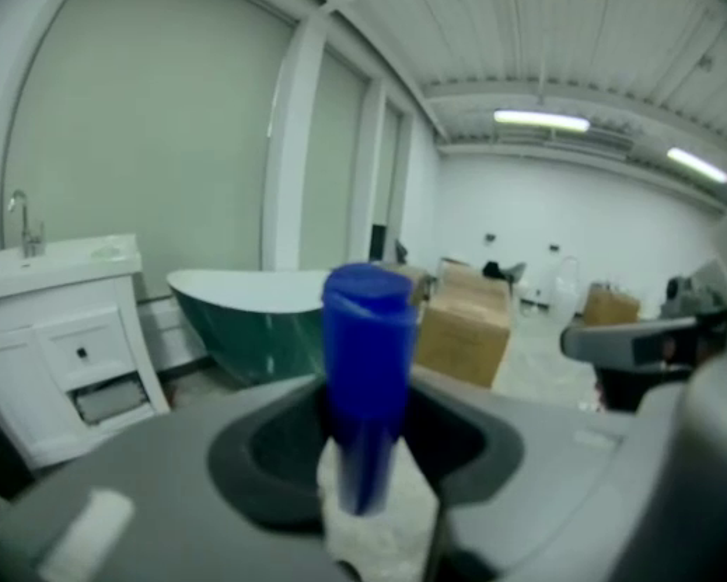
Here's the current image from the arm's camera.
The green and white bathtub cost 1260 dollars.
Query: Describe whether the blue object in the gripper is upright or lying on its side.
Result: The blue object is upright.
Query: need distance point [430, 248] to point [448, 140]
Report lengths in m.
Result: around 2.01 m
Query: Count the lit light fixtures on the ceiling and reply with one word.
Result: Two
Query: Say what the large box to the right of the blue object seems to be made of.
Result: It seems to be made of brown cardboard.
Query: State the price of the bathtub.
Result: 1260 dollars
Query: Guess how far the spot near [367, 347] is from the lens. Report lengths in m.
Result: around 0.06 m
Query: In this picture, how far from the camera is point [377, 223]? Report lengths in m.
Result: around 2.59 m
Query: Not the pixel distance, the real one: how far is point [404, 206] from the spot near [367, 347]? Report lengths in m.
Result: around 2.84 m
